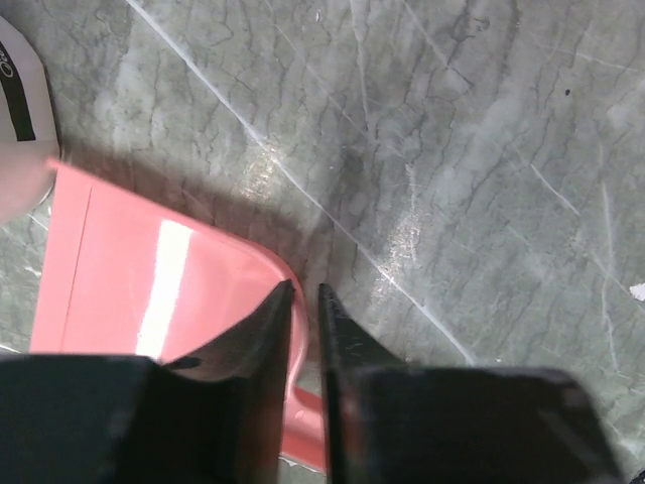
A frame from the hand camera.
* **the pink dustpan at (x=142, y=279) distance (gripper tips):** 0.085 m
